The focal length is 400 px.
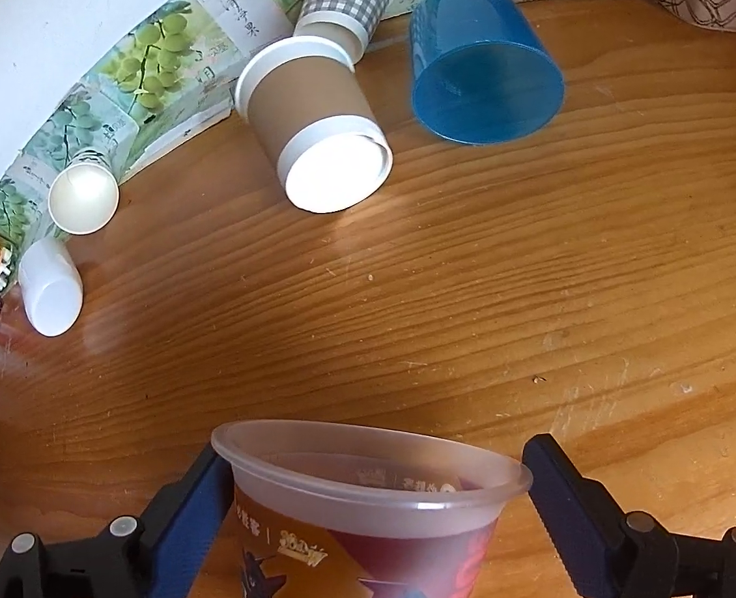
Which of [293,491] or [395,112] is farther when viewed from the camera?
[395,112]

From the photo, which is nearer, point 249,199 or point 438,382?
point 438,382

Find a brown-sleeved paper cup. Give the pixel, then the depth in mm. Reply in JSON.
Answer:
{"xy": [312, 129], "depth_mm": 166}

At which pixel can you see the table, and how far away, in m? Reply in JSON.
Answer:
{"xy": [506, 326], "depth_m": 0.154}

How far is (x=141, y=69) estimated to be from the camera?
32.3 cm

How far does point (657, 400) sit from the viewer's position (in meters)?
0.119

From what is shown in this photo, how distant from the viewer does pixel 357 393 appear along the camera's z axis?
16.7 cm

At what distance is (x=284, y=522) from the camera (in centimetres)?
7.4

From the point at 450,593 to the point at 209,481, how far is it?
0.067 metres

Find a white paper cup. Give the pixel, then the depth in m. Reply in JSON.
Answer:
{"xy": [83, 195], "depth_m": 0.293}

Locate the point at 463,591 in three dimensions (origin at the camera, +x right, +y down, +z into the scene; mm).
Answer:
(24, 74, 81)

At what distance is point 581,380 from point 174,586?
0.146m

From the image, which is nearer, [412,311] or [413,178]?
[412,311]

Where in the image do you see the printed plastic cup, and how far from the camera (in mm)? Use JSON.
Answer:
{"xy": [370, 561], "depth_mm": 69}

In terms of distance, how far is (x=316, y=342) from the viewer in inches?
7.25

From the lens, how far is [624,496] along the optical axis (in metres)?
0.111

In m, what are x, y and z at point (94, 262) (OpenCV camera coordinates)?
(-0.251, -0.038, 0.308)

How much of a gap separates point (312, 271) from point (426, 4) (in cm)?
17.1

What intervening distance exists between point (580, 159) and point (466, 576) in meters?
0.183

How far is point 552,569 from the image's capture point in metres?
0.111

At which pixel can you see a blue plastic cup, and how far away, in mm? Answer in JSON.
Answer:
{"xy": [482, 64], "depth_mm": 200}

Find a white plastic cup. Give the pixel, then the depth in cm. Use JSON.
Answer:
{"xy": [49, 294], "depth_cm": 25.4}

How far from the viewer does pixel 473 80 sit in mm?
202
